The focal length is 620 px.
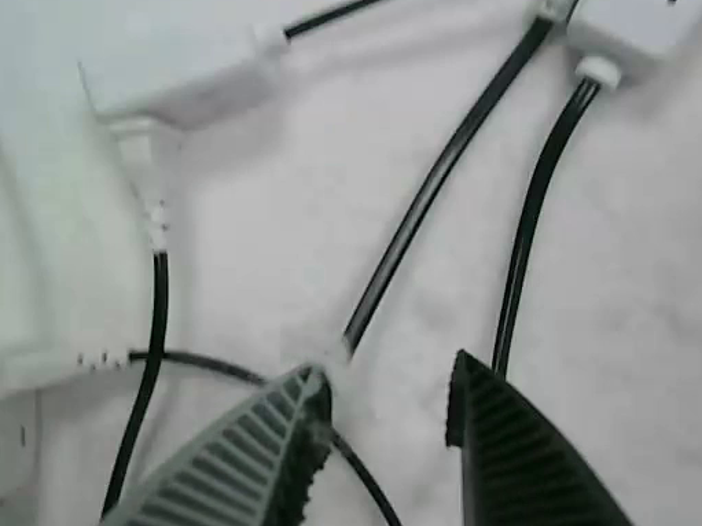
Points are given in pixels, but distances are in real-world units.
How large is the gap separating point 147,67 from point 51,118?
0.059m

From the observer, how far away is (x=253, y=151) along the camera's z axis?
20.6 centimetres

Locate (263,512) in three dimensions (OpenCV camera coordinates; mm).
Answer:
(-13, 36, 91)

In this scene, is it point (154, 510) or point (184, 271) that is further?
point (184, 271)

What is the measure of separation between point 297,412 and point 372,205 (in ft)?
0.318

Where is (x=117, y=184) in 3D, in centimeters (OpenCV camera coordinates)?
(-8.1, -2.7, 21.8)

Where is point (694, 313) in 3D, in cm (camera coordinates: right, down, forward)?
(9.7, 1.4, 17.6)

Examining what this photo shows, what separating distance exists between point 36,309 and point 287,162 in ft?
0.341

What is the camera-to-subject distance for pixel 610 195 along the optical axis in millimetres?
179

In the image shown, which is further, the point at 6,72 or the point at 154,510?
the point at 6,72

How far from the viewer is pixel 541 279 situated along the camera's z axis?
185 millimetres

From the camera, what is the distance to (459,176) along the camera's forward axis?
0.190 meters

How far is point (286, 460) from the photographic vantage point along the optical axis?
10.3 centimetres

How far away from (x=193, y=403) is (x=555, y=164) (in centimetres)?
13.6

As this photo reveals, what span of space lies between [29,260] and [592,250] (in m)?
0.189

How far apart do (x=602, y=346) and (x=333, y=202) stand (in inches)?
3.62

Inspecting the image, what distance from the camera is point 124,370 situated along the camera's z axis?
212mm

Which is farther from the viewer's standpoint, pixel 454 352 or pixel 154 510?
pixel 454 352

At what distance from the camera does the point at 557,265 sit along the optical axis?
0.183 meters

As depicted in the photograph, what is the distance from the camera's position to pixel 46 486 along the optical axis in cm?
21.5

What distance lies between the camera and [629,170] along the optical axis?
0.177m
